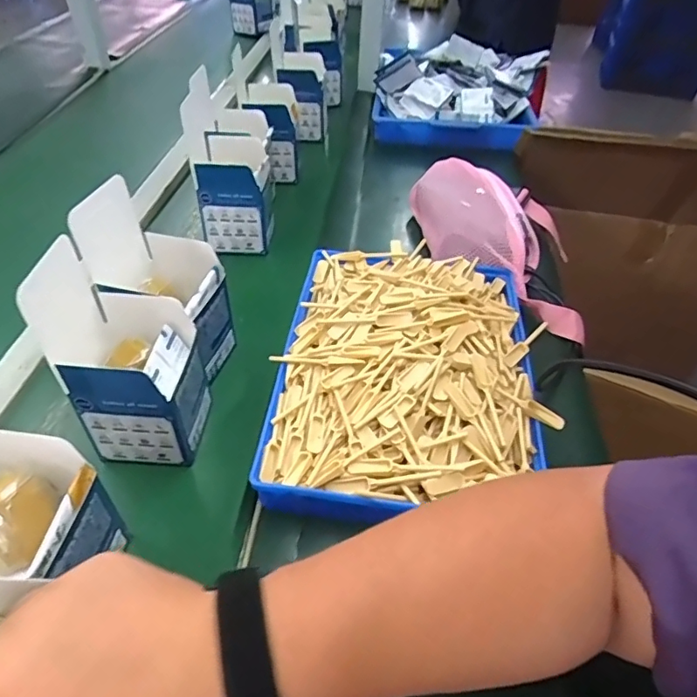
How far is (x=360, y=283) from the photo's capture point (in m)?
0.541

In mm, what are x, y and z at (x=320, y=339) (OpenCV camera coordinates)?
(-27, -9, 506)

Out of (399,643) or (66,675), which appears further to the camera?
(399,643)

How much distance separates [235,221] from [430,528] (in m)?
0.504

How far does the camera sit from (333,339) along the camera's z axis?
1.635 feet

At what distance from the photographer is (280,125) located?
770 mm

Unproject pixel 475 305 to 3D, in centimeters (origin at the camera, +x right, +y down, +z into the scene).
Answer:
(13.1, -4.4, 53.8)

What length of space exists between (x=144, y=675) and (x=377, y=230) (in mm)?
642

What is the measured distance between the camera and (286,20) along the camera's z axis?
104.0 cm

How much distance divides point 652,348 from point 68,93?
60.83 inches

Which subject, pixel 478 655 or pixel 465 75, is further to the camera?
pixel 465 75

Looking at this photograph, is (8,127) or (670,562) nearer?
(670,562)

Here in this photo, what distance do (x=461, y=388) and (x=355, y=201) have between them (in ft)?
1.416

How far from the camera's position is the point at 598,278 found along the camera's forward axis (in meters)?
1.171

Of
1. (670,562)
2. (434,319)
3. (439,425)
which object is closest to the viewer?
(670,562)

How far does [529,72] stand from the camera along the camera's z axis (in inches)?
38.62

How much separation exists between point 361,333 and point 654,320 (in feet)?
3.717

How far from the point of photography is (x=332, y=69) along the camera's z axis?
1049 mm

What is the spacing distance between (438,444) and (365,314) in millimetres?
151

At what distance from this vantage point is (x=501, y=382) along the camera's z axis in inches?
18.50

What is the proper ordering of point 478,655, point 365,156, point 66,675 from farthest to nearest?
point 365,156 > point 478,655 > point 66,675

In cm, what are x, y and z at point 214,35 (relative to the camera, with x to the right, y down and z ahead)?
(-34.8, -81.2, 135.7)

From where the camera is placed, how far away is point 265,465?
41.3 cm
